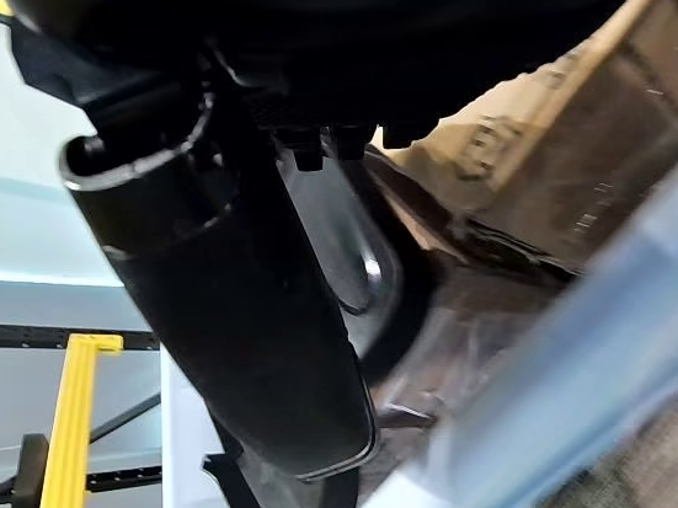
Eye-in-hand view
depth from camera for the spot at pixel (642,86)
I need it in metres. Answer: Roughly 0.145 m.
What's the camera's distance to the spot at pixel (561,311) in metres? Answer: Roughly 0.164 m.
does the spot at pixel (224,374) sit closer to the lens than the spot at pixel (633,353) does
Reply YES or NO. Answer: YES.
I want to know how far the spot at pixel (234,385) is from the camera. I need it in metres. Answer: Roughly 0.073 m.
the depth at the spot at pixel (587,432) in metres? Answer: Roughly 0.157 m.
